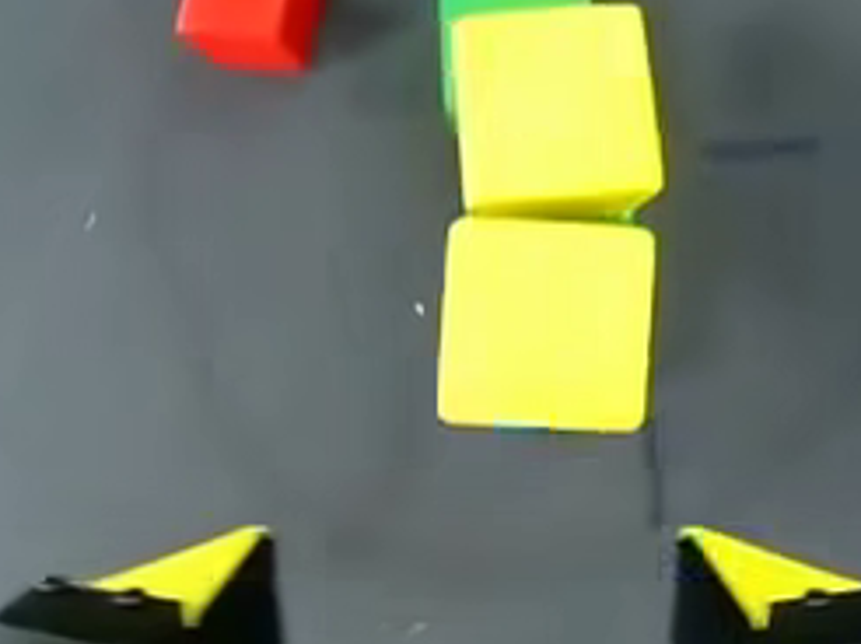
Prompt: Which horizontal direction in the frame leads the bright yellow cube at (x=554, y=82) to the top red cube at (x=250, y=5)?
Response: Left

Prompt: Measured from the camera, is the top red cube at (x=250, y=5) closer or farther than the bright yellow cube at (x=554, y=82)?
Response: Farther

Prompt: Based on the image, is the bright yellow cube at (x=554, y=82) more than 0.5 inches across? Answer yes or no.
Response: Yes

